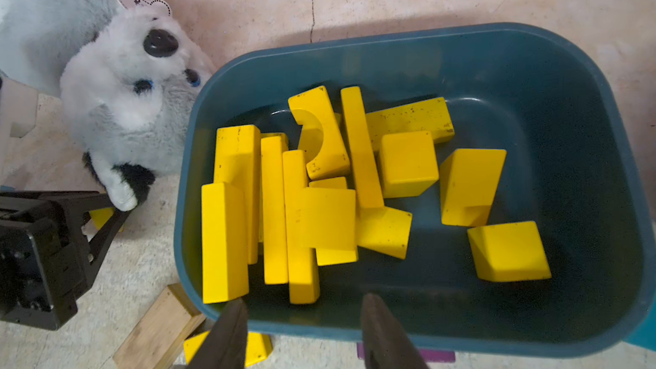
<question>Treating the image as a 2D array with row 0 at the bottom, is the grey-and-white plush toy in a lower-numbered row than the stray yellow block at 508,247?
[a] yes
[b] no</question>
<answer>[b]</answer>
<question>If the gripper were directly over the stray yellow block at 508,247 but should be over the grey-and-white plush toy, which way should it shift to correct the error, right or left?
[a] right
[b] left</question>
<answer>[b]</answer>
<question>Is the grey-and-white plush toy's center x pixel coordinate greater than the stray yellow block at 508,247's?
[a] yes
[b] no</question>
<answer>[b]</answer>
